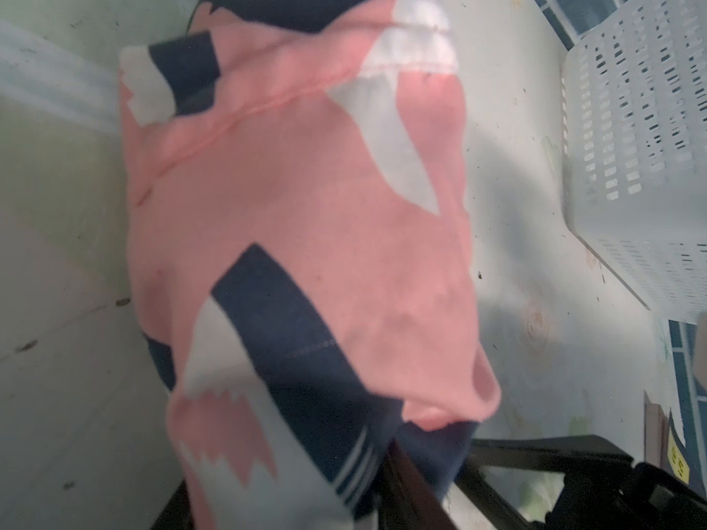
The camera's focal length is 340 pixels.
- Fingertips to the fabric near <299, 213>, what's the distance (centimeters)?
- Estimated at 6.5 centimeters.
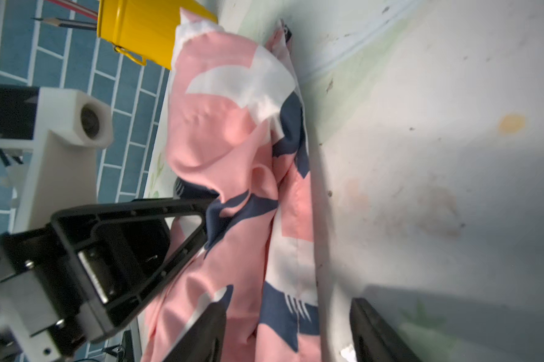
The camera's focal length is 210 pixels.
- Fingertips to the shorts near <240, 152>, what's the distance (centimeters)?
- Estimated at 7.2 centimeters.
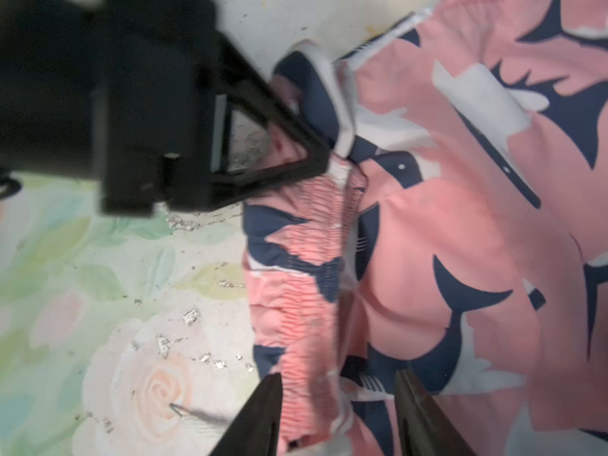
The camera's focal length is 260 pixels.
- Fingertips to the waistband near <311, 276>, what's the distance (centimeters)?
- Estimated at 4.4 centimeters.
